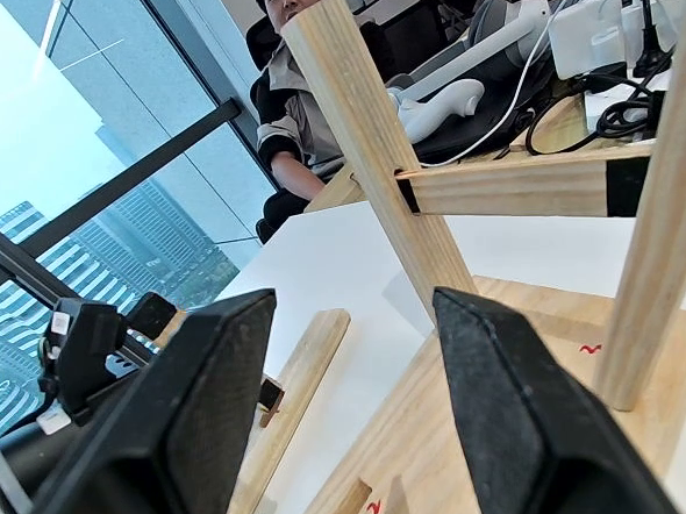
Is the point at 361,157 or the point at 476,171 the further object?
the point at 361,157

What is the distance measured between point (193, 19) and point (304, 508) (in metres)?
1.788

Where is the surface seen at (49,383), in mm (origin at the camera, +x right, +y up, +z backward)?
(-160, -69, -194)

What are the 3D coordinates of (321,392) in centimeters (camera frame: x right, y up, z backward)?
(-1.9, -11.7, -30.0)

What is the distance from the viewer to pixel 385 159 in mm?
206

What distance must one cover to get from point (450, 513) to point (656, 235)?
148 millimetres

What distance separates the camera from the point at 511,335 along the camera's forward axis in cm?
6.6

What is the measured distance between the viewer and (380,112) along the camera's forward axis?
0.673 feet

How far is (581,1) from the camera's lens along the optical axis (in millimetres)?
436

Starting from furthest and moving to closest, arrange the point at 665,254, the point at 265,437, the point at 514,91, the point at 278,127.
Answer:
1. the point at 278,127
2. the point at 514,91
3. the point at 265,437
4. the point at 665,254

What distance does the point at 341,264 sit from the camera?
0.452 m

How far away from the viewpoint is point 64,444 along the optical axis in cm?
18.0

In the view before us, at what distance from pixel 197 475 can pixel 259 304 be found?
1.54 inches

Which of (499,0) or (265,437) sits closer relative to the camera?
(265,437)

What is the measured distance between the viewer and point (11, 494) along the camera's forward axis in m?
0.153

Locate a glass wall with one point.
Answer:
(51,208)

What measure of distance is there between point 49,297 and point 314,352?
4.130ft

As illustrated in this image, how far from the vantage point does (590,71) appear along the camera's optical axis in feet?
1.491
